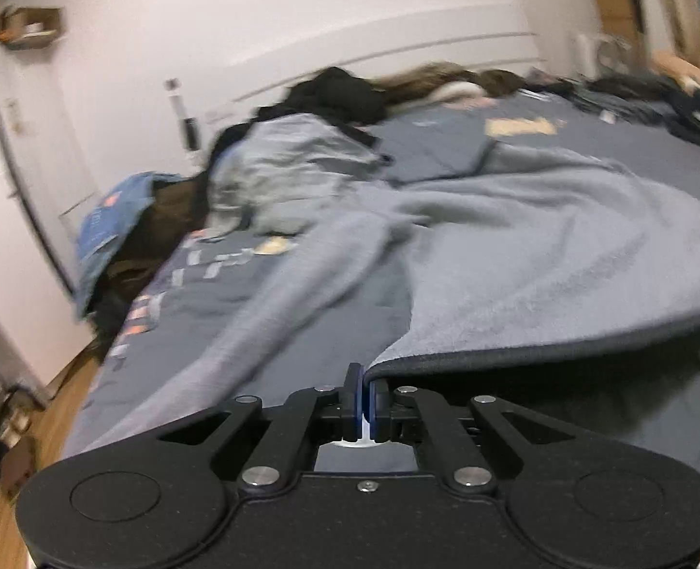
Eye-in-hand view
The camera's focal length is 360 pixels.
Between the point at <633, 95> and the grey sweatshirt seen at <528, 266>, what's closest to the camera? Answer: grey sweatshirt seen at <528, 266>
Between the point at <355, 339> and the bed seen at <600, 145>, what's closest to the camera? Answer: point at <355, 339>
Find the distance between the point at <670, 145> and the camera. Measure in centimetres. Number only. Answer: 51.4
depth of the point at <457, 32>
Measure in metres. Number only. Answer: 1.495
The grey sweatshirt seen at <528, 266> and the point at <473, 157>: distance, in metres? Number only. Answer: 0.436
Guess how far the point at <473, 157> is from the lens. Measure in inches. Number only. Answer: 27.4
